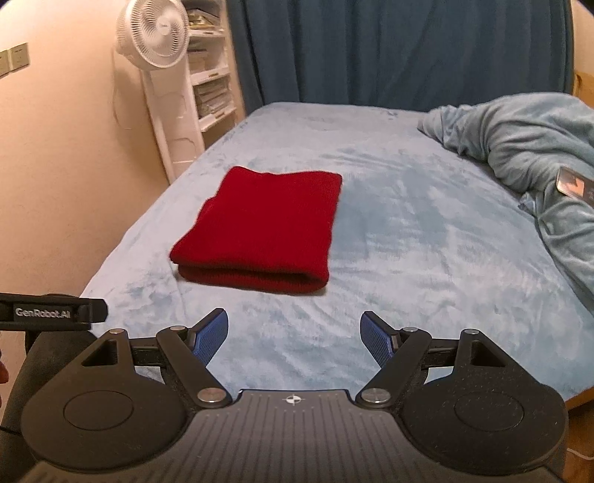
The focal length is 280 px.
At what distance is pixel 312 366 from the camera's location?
0.329m

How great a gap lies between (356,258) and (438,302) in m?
0.162

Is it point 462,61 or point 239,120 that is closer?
point 462,61

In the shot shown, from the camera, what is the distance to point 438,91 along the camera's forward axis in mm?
1183

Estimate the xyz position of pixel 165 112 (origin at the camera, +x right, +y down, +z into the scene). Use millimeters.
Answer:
(-608, -630, 1064)

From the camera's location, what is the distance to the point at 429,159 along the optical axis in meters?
0.803

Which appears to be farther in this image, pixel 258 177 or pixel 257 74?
pixel 257 74

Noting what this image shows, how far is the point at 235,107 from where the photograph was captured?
4.806 feet

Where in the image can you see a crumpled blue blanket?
(526,148)

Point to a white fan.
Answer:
(156, 33)

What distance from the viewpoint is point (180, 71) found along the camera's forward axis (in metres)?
0.926

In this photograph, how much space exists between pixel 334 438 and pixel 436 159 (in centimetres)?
95.1

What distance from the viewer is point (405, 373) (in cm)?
6.6

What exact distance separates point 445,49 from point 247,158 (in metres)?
1.221

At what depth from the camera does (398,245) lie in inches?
19.45

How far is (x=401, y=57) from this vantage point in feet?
3.679

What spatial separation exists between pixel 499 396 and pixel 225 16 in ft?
5.754

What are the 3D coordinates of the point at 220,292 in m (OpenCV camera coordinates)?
(-0.118, 0.067, 0.414)

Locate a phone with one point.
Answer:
[575,183]

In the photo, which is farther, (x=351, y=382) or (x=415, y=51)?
(x=415, y=51)
